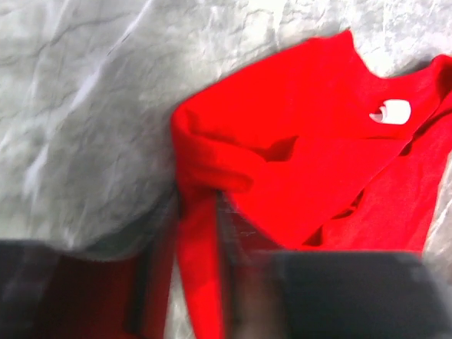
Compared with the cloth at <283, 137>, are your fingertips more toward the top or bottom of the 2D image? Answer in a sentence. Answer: The fingertips are nearer the bottom of the 2D image than the cloth at <283, 137>.
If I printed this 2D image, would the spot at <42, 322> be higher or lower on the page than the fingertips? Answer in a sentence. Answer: The spot at <42, 322> is lower in the 2D image.
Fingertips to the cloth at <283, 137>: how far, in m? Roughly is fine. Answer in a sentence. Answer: The separation between the fingertips and the cloth at <283, 137> measures 0.06 meters.
